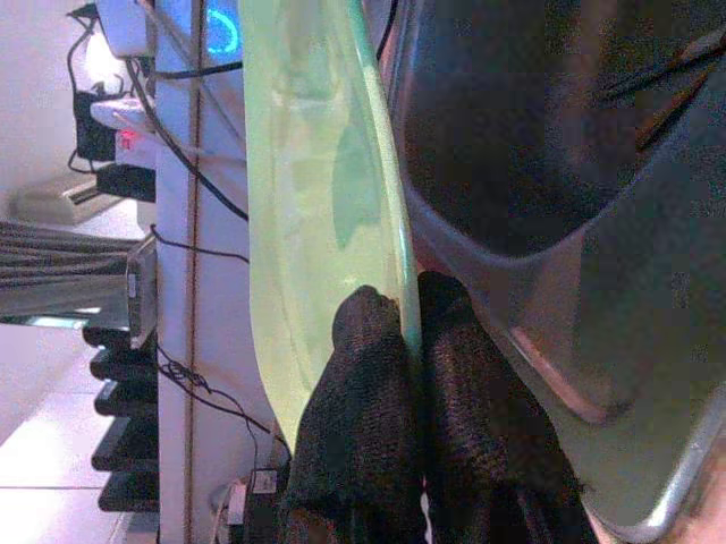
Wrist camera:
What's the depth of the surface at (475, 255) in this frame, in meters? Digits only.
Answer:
0.221
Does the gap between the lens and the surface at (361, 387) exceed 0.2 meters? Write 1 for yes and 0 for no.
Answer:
0
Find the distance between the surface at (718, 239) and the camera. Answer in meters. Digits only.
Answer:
0.100
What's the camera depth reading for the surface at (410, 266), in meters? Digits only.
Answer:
0.076
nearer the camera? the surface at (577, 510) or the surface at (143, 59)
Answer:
surface at (577, 510)
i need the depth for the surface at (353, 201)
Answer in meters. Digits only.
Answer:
0.163
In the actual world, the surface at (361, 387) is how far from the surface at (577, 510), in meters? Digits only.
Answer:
0.032
